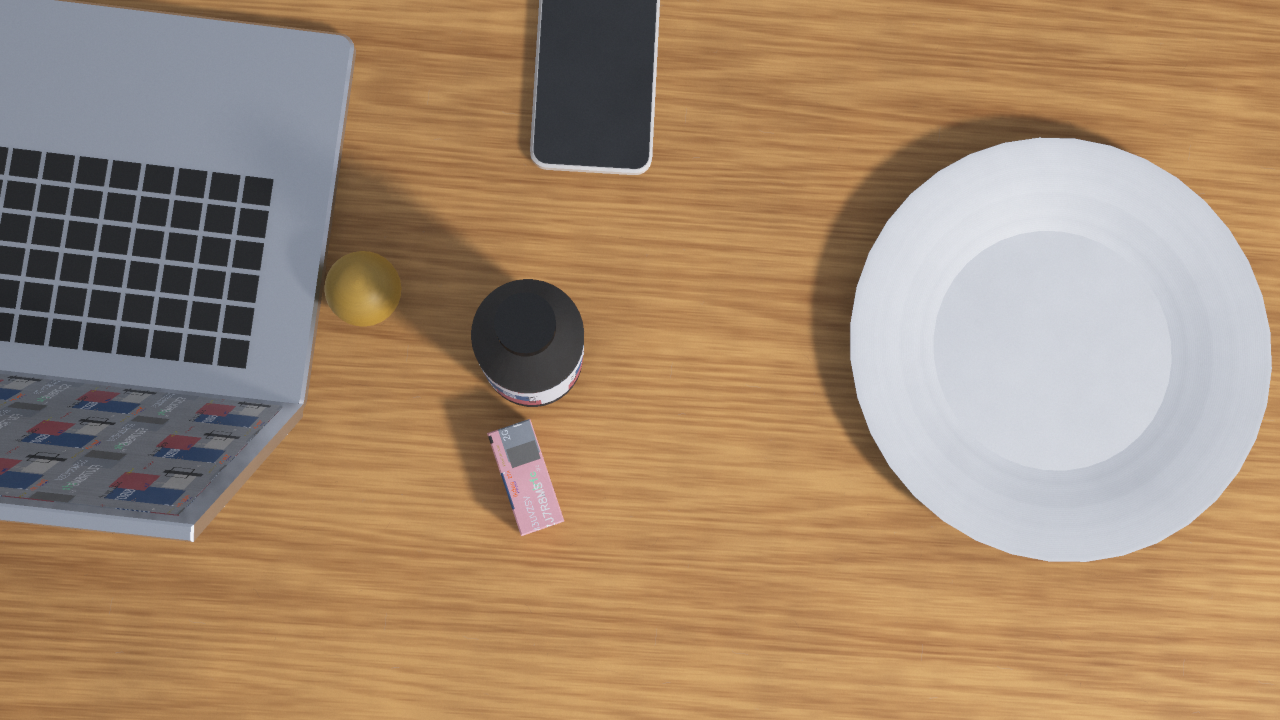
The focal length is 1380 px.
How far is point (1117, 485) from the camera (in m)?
0.806
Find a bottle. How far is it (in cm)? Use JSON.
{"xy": [529, 342], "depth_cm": 67.1}
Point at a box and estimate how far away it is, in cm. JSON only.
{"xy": [525, 477], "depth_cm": 77.3}
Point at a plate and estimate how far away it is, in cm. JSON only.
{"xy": [1060, 349], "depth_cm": 82.0}
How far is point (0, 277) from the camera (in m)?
0.786
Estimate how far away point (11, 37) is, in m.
0.804
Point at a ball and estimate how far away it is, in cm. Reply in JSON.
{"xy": [362, 288], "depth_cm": 76.5}
